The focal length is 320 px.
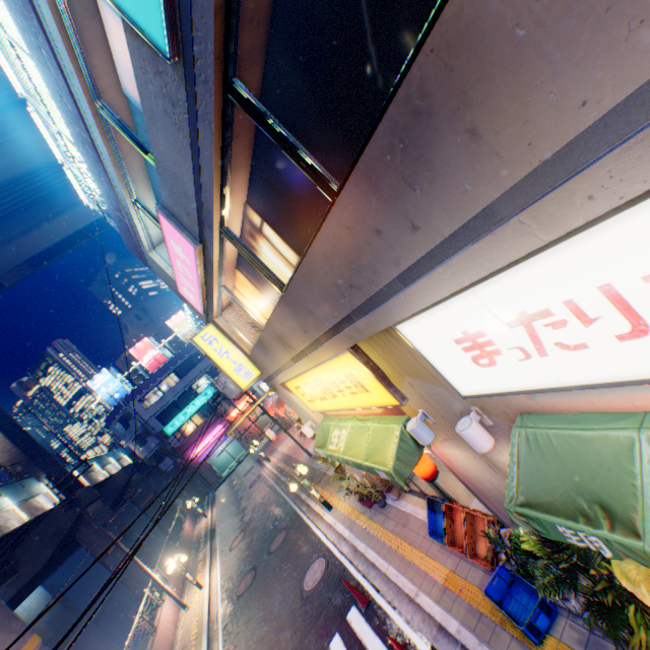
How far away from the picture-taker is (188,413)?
41.9 meters

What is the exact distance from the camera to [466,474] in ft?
20.5

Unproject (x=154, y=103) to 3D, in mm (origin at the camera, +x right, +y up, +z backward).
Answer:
(-2139, 2790, -4086)

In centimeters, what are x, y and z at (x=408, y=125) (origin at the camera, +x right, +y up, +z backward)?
(56, 133, -217)

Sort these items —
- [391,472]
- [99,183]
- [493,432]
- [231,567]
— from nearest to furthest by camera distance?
[493,432] → [391,472] → [99,183] → [231,567]

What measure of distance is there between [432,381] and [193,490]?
45.5 m

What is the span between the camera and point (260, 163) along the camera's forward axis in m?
4.59

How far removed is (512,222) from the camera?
7.07 feet

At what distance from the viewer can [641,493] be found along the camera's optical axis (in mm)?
2521

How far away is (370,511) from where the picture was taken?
11.3 m

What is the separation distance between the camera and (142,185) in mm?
7961

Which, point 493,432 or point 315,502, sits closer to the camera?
point 493,432

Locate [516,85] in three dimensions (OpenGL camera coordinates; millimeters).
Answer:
(985, 1230, -1672)

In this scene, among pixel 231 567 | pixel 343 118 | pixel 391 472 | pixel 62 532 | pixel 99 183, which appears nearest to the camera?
pixel 343 118

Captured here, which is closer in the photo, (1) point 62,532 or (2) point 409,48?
(2) point 409,48

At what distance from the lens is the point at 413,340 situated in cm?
406

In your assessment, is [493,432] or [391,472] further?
[391,472]

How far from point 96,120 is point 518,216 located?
7.17m

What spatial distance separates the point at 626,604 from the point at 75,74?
413 inches

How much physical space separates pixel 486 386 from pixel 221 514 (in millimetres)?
30658

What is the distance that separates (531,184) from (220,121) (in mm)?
3248

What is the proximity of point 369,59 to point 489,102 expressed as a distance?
1.44m

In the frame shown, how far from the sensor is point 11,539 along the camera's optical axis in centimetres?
1853
